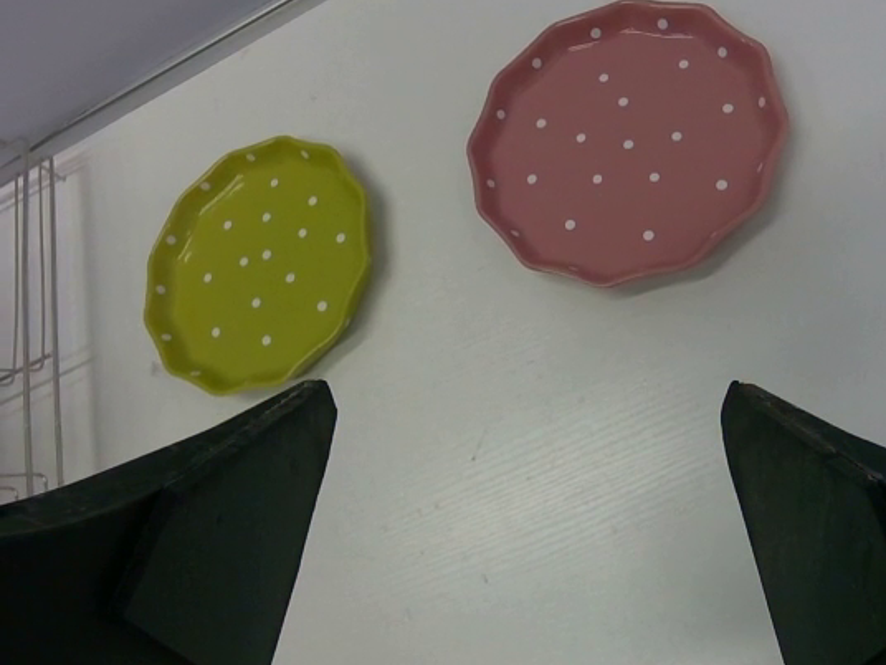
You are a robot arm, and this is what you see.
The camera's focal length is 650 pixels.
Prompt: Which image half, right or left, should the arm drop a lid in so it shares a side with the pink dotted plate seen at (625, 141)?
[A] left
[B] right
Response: B

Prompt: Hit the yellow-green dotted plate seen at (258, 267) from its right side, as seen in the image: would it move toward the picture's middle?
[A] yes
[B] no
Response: B

